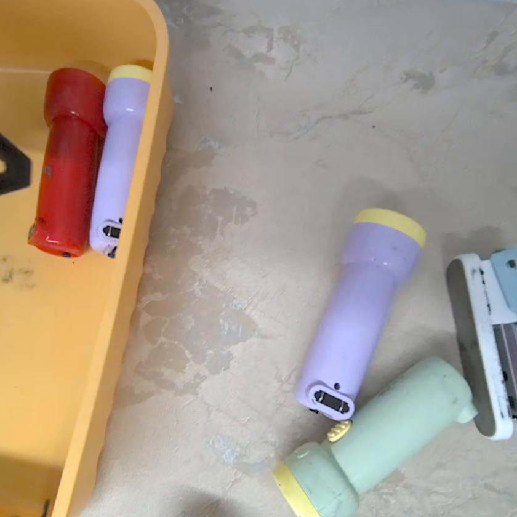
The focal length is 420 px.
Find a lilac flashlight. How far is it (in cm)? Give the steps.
Location: (386, 239)
Opposite edges: (316, 411), (396, 213)
Size in pixels = sqrt((396 - 316)^2 + (411 - 213)^2) = 214 px
Physical size: about 12.0 cm
Distance = focal length * physical size / size in pixels = 420 * 12.0 / 214 = 23.6 cm
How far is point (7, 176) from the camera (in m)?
0.227
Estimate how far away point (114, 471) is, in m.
0.288
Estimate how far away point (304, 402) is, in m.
0.253
